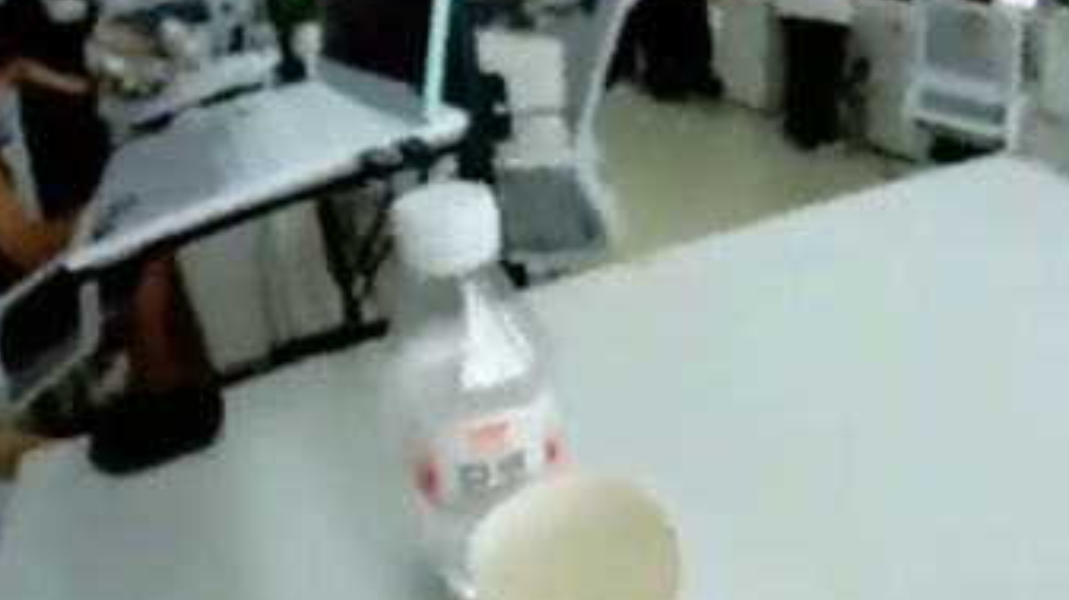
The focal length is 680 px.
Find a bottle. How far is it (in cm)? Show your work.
Pixel: (474, 379)
Opposite edges: (402, 400), (546, 375)
Apparent size = √((546 - 402)² + (400 - 375)²) = 146 px
Physical size ≈ 4.8 cm
Depth = focal length · physical size / apparent size = 680 · 4.8 / 146 = 22.4 cm
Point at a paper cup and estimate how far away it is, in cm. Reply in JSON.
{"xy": [572, 560], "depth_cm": 20.3}
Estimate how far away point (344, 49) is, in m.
0.557
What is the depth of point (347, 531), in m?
0.329
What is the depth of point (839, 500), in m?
0.291
